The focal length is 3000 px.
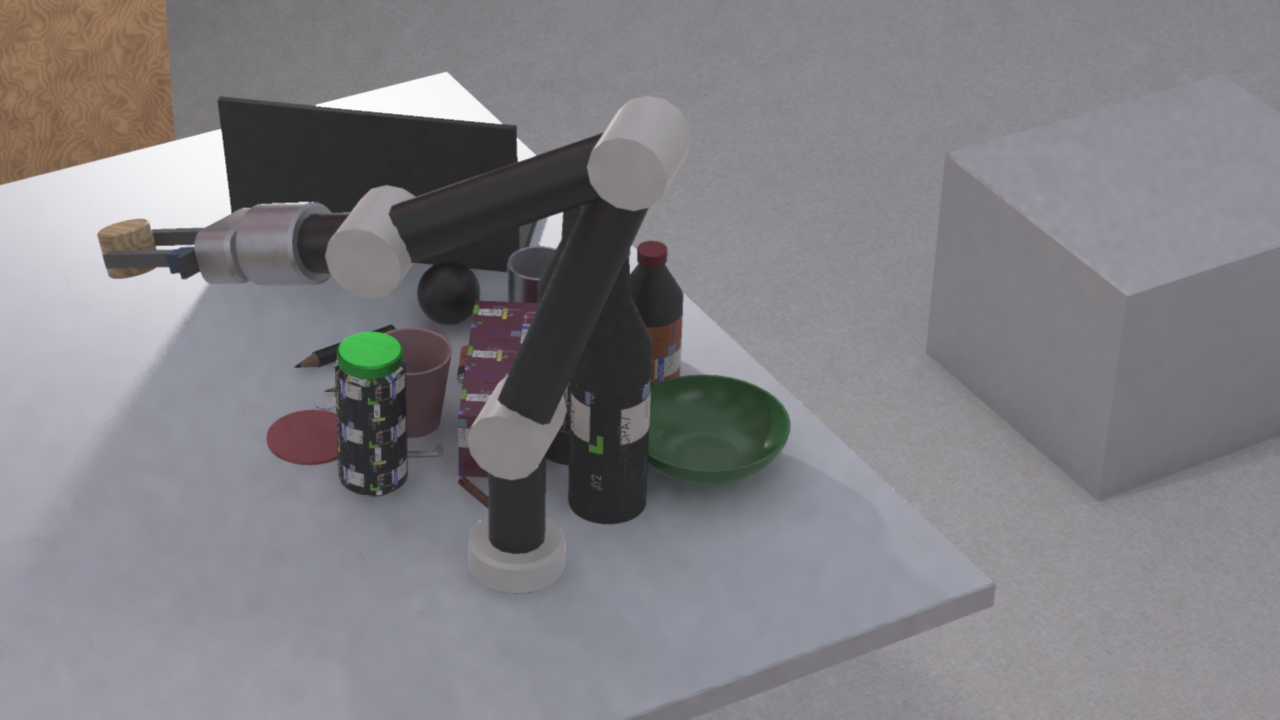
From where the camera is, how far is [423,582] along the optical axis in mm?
2795

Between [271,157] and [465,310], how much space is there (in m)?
0.269

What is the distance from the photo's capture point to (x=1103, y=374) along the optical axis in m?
4.313

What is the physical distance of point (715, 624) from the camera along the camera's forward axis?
2.756 meters

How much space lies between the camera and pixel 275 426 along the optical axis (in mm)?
2985

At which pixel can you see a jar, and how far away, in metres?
[371,414], 2.839 metres

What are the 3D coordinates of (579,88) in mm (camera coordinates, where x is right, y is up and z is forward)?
(-109, 488, 5398)

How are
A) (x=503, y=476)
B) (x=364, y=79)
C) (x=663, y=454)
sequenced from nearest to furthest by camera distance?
(x=503, y=476) → (x=663, y=454) → (x=364, y=79)

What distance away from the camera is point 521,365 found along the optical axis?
2.663 metres

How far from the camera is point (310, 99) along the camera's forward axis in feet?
17.512

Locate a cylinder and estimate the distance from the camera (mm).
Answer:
[126, 241], 2727 mm

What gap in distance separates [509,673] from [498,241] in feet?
2.159

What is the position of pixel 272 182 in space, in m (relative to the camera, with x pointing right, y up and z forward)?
(-0.391, 0.189, 3.195)

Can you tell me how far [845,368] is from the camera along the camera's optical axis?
4687 mm

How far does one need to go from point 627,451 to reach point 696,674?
24.6 centimetres

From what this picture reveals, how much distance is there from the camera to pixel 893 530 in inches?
113.40

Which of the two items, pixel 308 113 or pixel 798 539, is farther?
pixel 308 113

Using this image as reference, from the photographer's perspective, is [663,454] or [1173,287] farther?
[1173,287]

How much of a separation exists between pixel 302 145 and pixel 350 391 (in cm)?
42.0
